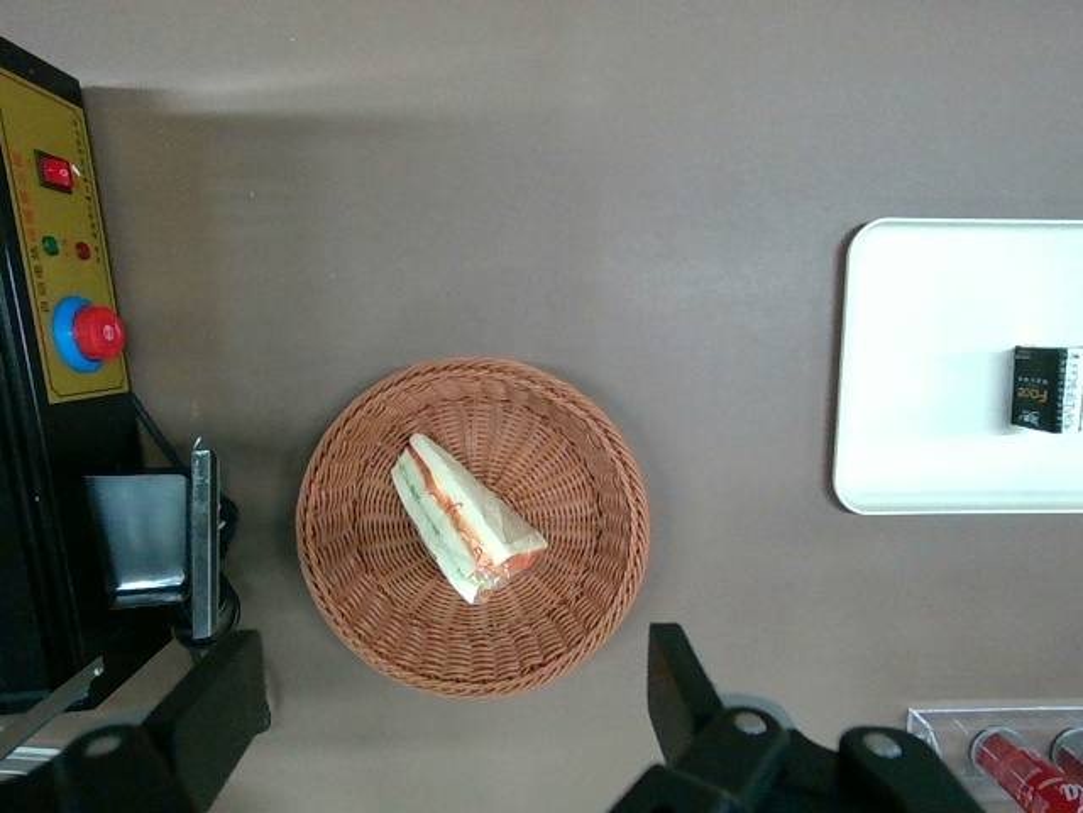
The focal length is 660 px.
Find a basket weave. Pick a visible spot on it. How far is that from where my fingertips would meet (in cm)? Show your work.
Where the fingertips would meet: pixel (497, 625), depth ≈ 16.3 cm
Basket weave: pixel (528, 436), depth ≈ 57.7 cm
Forward = object depth - fingertip depth = 57.7 - 16.3 = 41.4 cm
Right of the fingertips ≈ -0.3 cm
Down from the fingertips ≈ -3.4 cm
Total distance = sqrt(forward^2 + right^2 + down^2) = sqrt(41.4^2 + (-0.3)^2 + (-3.4)^2) = 41.5 cm
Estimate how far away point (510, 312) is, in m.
0.58
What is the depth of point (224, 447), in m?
0.58
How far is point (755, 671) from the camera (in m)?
0.63
